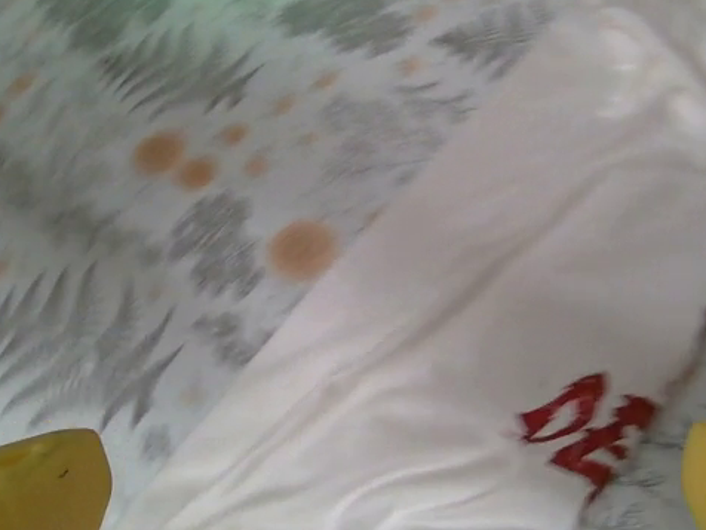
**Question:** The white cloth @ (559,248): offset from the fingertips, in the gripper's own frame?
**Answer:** Right 3.8 in; down 2.9 in; forward 8.7 in

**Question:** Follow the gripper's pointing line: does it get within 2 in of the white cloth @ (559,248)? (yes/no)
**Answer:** No

